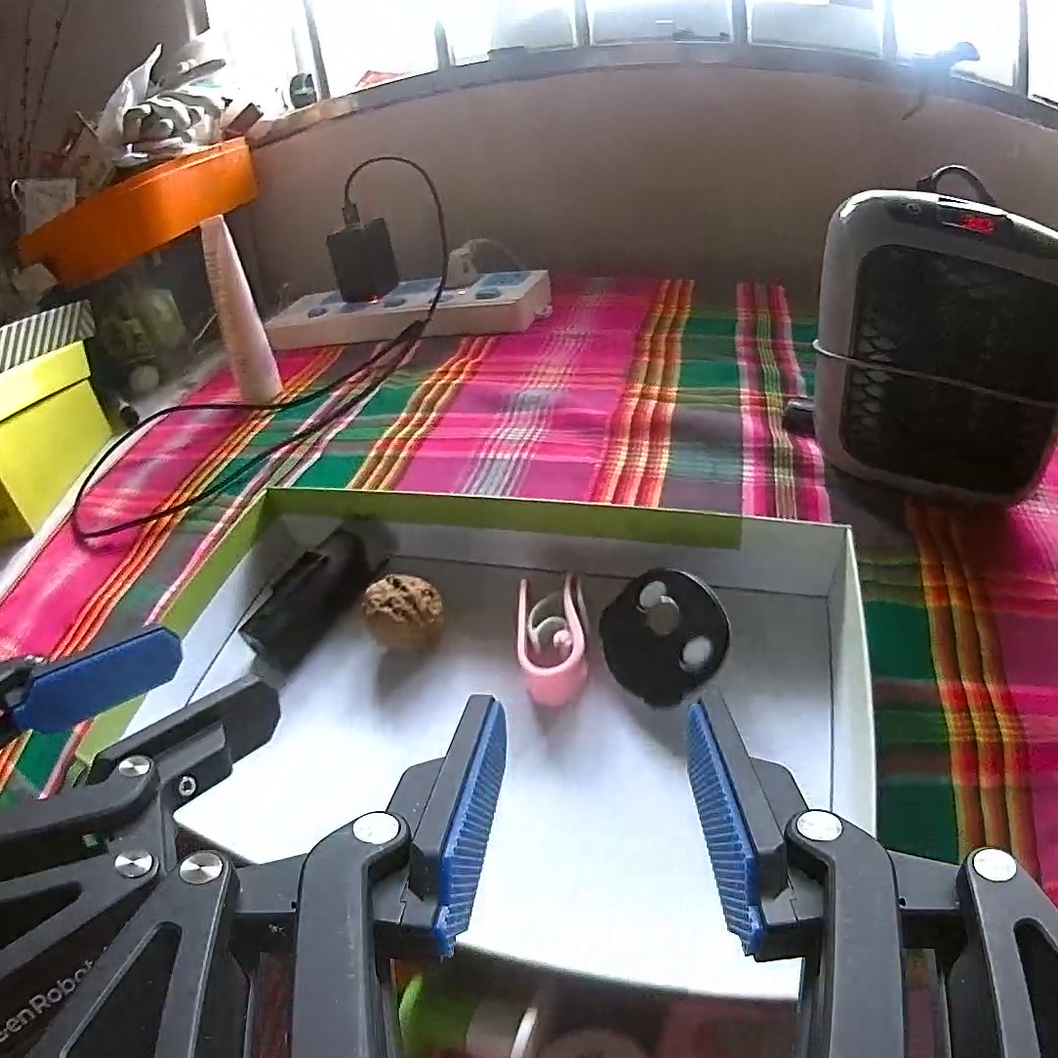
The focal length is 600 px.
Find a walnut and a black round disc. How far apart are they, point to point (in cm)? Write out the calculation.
Walnut: pixel (401, 598), depth ≈ 20.1 cm
Black round disc: pixel (666, 637), depth ≈ 18.2 cm
Gap in the image plane ≈ 8.9 cm
Depth gap = 20.1 - 18.2 = 1.9 cm
Distance = sqrt(gap in the image plane^2 + depth gap^2) = sqrt(8.9^2 + 1.9^2) = 9.1 cm
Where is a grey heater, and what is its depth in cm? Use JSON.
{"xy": [951, 346], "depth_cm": 19.3}
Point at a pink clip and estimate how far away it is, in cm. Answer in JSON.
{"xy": [551, 637], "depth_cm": 19.6}
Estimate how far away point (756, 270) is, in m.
0.489
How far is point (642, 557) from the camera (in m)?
0.217
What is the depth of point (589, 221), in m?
0.495
